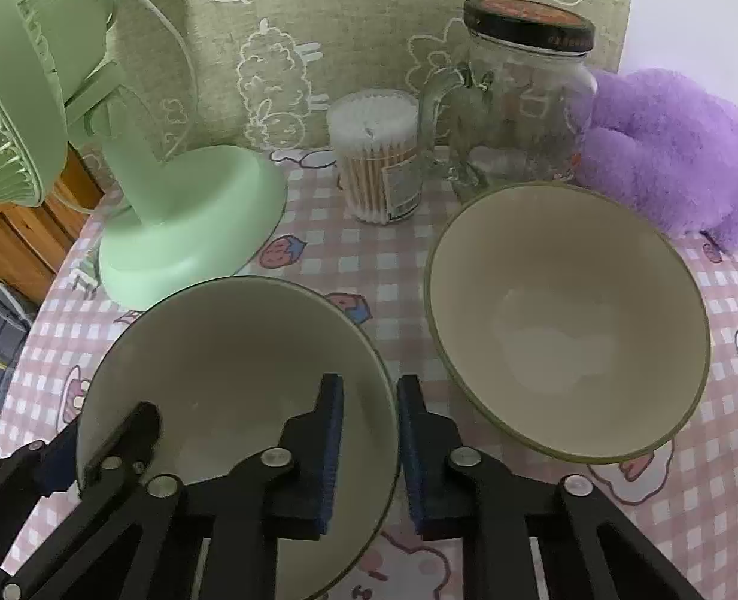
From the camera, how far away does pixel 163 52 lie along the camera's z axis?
0.744 feet

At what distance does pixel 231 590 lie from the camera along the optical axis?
4.2 cm

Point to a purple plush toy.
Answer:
[675,158]

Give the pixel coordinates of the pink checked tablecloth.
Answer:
(731, 481)

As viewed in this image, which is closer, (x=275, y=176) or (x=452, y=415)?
(x=452, y=415)

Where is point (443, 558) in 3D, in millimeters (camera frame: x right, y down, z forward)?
(33, 115, 132)

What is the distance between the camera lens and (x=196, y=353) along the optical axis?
0.152 m

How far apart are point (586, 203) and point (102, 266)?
331mm

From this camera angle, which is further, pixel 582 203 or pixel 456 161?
pixel 456 161

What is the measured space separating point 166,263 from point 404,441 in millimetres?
204

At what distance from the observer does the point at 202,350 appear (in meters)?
0.152

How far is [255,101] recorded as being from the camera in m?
0.275

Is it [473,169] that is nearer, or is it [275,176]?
[473,169]

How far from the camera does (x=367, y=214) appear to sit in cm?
24.1

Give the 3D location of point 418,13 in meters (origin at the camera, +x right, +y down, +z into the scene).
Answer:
(0.036, -0.205, 0.204)

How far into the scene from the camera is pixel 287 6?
8.01 inches

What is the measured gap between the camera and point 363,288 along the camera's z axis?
0.217m

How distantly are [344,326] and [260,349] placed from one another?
49 mm

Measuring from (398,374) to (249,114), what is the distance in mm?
257
